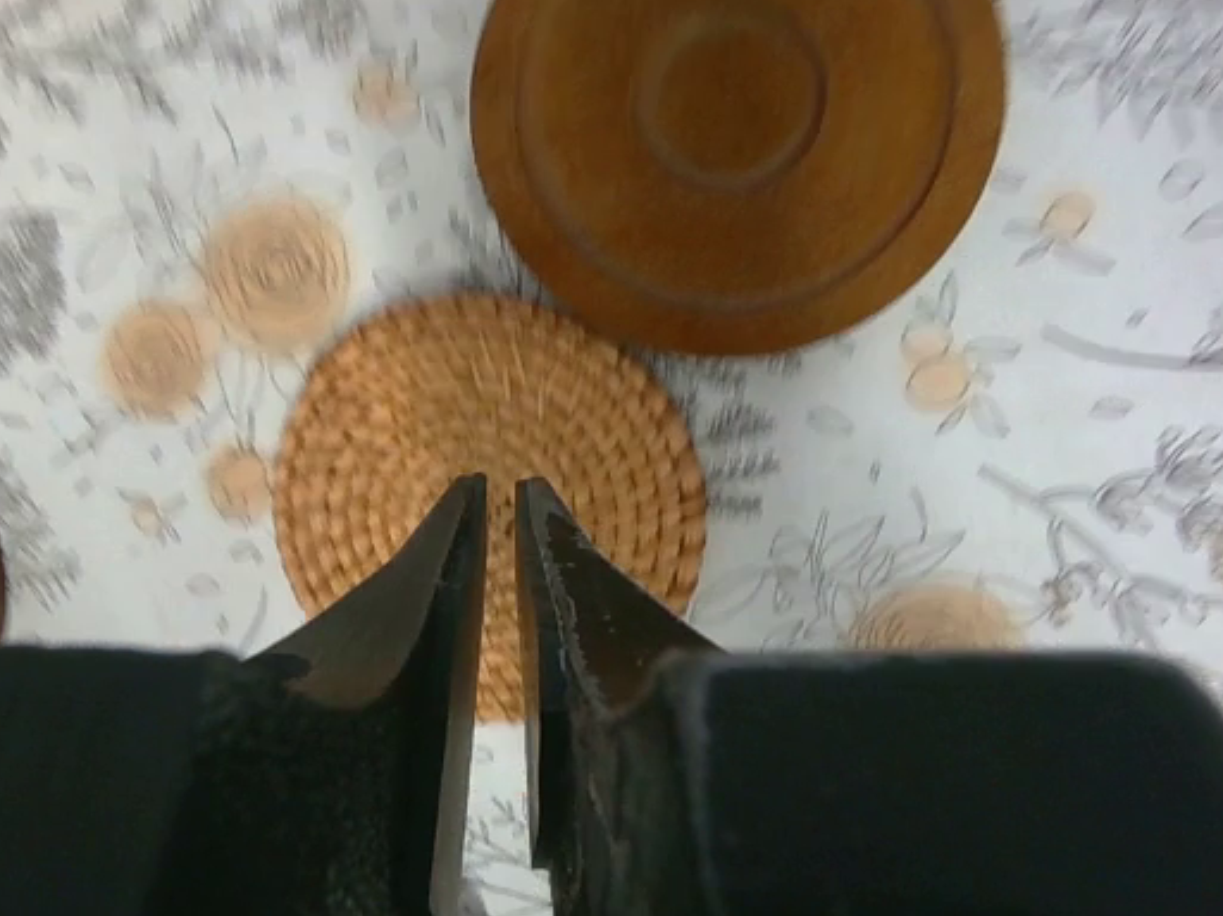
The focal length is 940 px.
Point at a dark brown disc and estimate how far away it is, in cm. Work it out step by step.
Pixel: (742, 56)
Opposite edges: (473, 93), (1002, 93)
Apparent size = 1002 - 473 = 529 px
Physical size ≈ 10.8 cm
Distance from the camera = focal length * physical size / apparent size = 940 * 10.8 / 529 = 19.2 cm
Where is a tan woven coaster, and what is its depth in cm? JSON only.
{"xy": [451, 385], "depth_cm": 22.1}
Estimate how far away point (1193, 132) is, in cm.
18.7
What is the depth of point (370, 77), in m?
0.22
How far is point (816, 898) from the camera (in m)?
0.03
